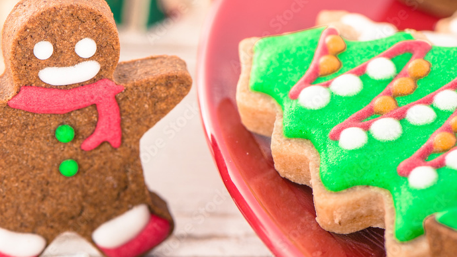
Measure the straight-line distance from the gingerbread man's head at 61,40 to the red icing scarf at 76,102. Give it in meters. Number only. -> 0.019
